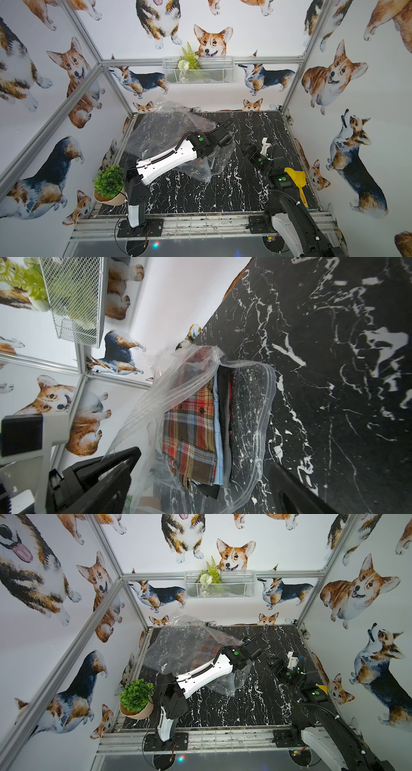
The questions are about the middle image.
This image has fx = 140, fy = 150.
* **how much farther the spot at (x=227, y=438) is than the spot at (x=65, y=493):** 0.178 meters
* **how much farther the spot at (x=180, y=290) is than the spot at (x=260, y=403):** 0.195 meters
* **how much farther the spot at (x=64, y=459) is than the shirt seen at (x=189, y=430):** 0.311 meters
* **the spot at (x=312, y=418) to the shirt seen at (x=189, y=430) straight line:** 0.230 meters
